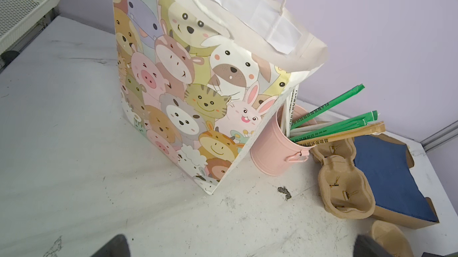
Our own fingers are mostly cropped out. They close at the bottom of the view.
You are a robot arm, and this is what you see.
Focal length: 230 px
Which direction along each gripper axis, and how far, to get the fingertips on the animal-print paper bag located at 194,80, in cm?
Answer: Left: 5 centimetres, up: 2 centimetres and forward: 17 centimetres.
